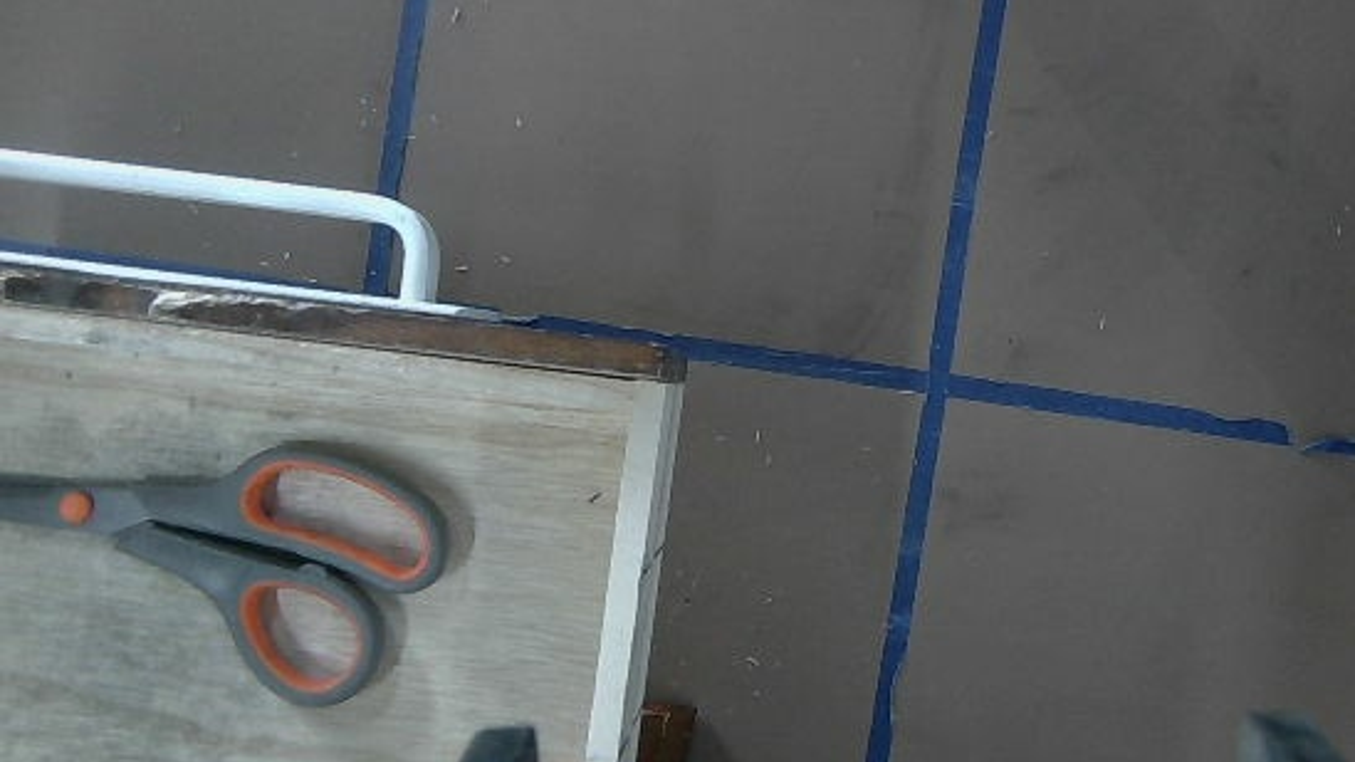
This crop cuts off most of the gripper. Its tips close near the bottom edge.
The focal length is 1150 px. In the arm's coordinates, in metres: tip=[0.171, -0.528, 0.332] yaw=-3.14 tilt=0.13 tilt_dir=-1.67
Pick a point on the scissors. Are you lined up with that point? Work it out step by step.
Scissors: pixel (265, 565)
Spot straight below the gripper: (822, 488)
Offset right in the image ≈ -0.180 m
Offset up in the image ≈ -0.007 m
Image right, in the arm's axes = (cos(yaw), sin(yaw)) = (cos(-3.14), sin(-3.14)) = (-1.000, -0.002)
Image up, in the arm's axes = (-sin(yaw), cos(yaw)) = (0.002, -1.000)
Move = offset right * image right + offset up * image up = -0.180 * (-1.000, -0.002) + (-0.007) * (0.002, -1.000) = (0.180, 0.007) m
Target = tip + move = (0.171, -0.528) + (0.180, 0.007) = (0.351, -0.521) m
Length of the move = sqrt(0.180^2 + 0.007^2) = 0.180 m
Lined up (within 0.02 m)? 0.180 >= 0.02, so no
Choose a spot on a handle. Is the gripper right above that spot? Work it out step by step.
Handle: pixel (25, 166)
Spot straight below the gripper: (822, 488)
Offset right in the image ≈ -0.241 m
Offset up in the image ≈ 0.117 m
Image right, in the arm's axes = (cos(yaw), sin(yaw)) = (cos(-3.14), sin(-3.14)) = (-1.000, -0.002)
Image up, in the arm's axes = (-sin(yaw), cos(yaw)) = (0.002, -1.000)
Move = offset right * image right + offset up * image up = -0.241 * (-1.000, -0.002) + 0.117 * (0.002, -1.000) = (0.241, -0.117) m
Target = tip + move = (0.171, -0.528) + (0.241, -0.117) = (0.412, -0.645) m
Length of the move = sqrt(0.241^2 + (-0.117)^2) = 0.268 m
Lined up (within 0.02 m)? 0.268 >= 0.02, so no
